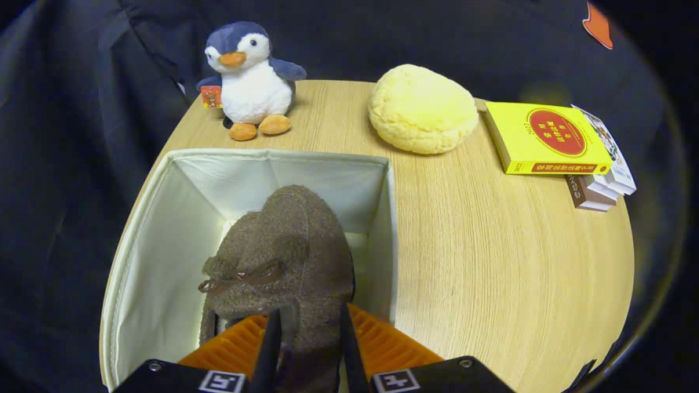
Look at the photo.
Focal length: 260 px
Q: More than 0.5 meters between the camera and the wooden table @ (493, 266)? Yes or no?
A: No.
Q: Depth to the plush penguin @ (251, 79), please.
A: Somewhere near 0.327 meters.
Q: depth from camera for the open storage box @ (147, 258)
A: About 0.158 meters from the camera.
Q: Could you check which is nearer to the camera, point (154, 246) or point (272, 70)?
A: Should be point (154, 246).
